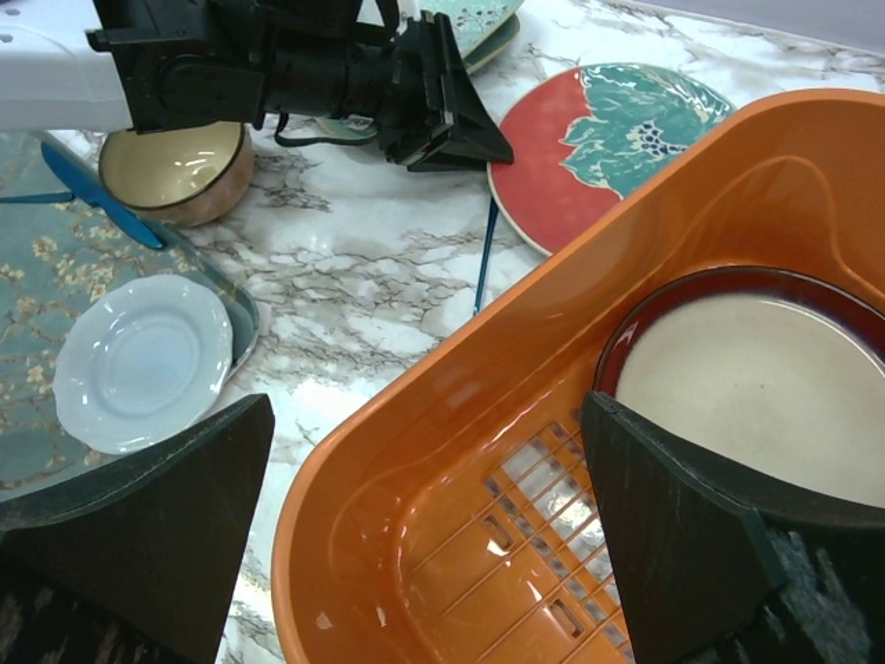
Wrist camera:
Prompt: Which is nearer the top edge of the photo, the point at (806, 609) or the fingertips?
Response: the fingertips

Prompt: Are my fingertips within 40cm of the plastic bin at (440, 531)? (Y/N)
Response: Y

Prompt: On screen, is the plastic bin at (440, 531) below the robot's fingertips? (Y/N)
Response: Y

